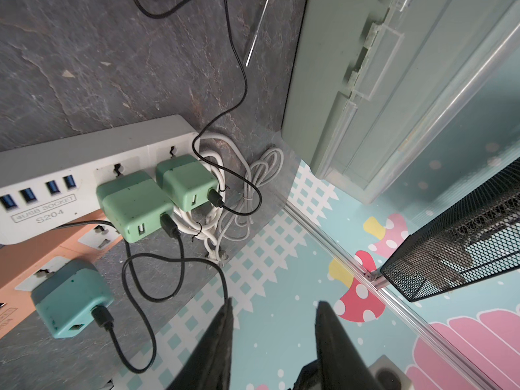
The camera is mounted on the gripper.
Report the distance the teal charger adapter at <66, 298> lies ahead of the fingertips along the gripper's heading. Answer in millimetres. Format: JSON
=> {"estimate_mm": 64}
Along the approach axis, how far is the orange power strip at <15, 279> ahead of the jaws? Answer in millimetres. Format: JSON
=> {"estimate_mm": 61}
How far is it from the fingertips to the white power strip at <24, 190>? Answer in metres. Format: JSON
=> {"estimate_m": 0.174}
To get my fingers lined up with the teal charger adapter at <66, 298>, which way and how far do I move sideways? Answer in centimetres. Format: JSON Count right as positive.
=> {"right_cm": -17.2}
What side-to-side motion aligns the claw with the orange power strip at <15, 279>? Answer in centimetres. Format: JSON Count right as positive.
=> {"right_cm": -19.8}
